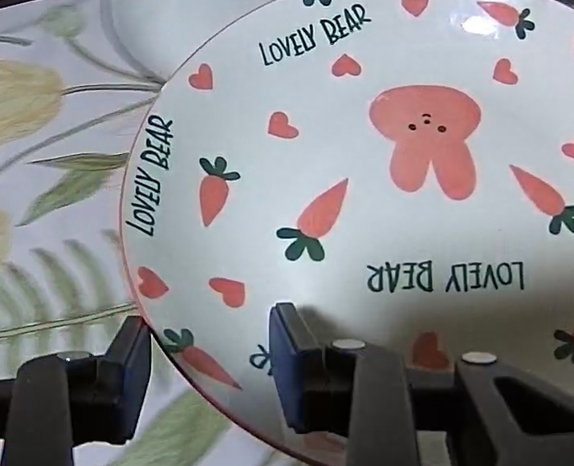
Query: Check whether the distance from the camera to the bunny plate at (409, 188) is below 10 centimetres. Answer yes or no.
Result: no
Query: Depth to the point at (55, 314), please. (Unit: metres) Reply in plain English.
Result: The camera is separated from the point at (55, 314) by 0.325 metres.
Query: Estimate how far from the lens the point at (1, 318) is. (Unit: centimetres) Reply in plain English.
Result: The range from the camera to the point at (1, 318) is 32.0 centimetres.
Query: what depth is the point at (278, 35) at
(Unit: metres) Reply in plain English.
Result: The range from the camera to the point at (278, 35) is 0.221 metres.
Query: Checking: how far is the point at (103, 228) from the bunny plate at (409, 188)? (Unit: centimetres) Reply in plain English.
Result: distance from the point at (103, 228) to the bunny plate at (409, 188) is roughly 21.4 centimetres
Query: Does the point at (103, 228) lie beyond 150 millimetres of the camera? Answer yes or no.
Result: yes
